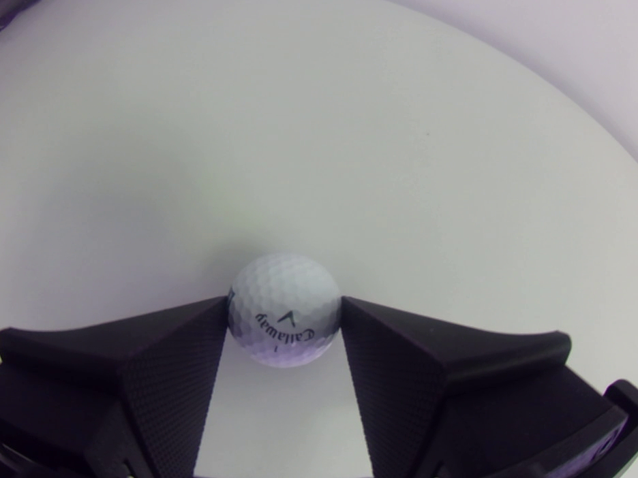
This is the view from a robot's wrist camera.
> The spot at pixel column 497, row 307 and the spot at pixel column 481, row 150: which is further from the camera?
the spot at pixel column 481, row 150
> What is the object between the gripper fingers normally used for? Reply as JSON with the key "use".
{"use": "playing golf"}
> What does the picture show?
A white golf ball sits between the two dark fingers of a gripper, above a plain pale surface.
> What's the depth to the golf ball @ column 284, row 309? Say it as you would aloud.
twelve centimetres
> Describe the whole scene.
Two dark gripper fingers reach in from the bottom corners, with a white Callaway golf ball between their tips. Behind it is a smooth, pale surface with a curved edge towards the upper right. The rest of the surface is mostly empty.
